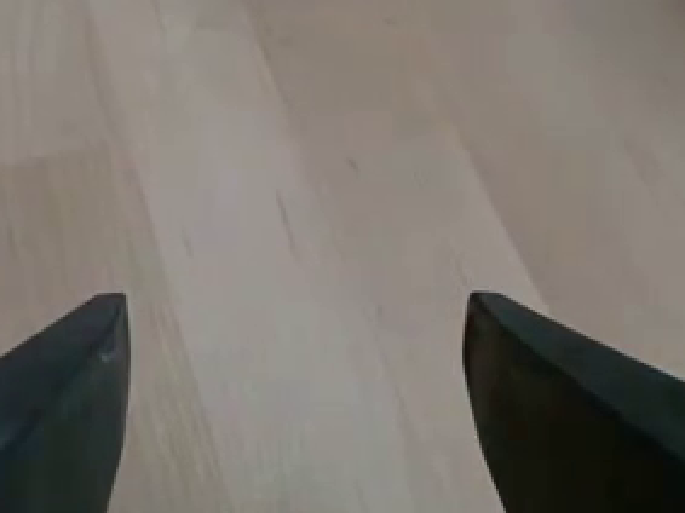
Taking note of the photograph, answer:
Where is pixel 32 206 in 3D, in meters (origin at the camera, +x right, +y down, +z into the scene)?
(-0.082, -0.013, 0.200)

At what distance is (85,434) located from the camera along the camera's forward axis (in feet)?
0.26

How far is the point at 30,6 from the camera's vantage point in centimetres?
22.9

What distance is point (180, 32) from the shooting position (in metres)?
0.23

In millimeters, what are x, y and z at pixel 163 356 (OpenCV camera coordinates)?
(-43, 24, 188)

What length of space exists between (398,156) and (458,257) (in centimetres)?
3.4

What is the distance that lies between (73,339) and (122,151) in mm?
134

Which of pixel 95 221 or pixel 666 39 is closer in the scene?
pixel 95 221

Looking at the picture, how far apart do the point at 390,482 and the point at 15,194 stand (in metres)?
0.12

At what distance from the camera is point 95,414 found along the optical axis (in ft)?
0.27

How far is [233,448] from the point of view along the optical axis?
0.598 ft

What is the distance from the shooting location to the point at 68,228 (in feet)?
0.65

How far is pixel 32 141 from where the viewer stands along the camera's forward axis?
20.9 cm

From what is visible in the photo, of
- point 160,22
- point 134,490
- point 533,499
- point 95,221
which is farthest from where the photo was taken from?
point 160,22

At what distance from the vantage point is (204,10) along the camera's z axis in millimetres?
237

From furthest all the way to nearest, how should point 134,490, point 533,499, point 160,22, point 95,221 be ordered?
1. point 160,22
2. point 95,221
3. point 134,490
4. point 533,499

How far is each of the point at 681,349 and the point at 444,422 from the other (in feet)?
0.21

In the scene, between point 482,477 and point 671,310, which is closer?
point 482,477

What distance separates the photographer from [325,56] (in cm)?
23.5

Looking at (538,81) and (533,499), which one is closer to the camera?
(533,499)

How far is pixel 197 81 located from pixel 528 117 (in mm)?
97

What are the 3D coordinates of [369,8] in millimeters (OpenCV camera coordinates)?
(8, -78, 246)

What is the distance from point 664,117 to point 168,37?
149mm
